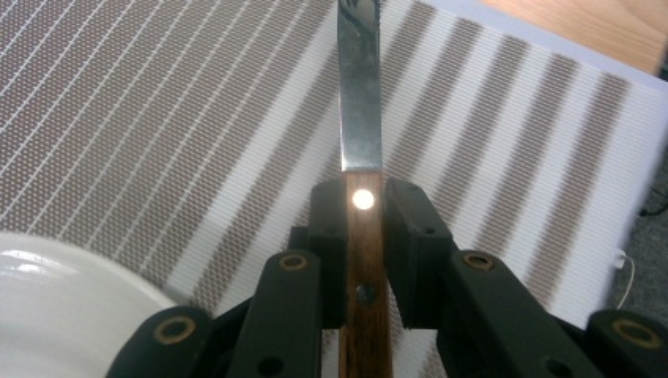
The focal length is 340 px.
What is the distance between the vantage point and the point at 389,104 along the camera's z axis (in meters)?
0.151

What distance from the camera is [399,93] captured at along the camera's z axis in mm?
152

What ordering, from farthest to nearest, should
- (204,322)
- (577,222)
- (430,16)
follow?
(430,16)
(577,222)
(204,322)

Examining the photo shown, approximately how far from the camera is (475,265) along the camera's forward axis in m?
0.069

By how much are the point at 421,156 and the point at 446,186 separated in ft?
0.053

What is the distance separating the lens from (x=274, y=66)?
0.156 m

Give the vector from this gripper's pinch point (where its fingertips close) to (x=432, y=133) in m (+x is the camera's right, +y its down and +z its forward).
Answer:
(0.034, -0.030, 0.035)

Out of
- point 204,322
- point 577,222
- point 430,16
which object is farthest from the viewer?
point 430,16

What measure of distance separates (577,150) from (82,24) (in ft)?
0.768

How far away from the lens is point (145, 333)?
0.185 feet

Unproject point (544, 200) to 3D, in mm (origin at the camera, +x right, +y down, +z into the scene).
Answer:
(87, 5, 140)

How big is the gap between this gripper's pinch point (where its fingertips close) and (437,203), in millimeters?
44

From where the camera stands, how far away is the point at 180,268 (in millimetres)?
135

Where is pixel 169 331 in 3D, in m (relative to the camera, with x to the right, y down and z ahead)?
(-0.028, 0.024, 0.057)

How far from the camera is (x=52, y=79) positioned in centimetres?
15.7

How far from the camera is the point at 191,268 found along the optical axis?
13.5 centimetres

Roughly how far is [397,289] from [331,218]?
23 mm

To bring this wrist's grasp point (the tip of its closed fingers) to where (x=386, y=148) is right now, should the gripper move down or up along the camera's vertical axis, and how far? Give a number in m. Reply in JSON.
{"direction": "up", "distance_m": 0.023}

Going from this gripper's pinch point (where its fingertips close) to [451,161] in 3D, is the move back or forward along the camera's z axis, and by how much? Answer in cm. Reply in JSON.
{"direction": "forward", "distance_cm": 3.2}

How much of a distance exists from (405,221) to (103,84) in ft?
0.508

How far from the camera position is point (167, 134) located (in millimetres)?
149

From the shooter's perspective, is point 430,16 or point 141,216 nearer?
point 141,216

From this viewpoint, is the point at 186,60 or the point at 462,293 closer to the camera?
the point at 462,293

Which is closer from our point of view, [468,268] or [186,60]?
[468,268]

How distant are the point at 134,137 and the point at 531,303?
0.157 m

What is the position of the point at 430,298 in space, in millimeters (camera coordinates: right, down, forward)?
(21, 24, 75)

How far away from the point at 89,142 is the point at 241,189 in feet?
0.238
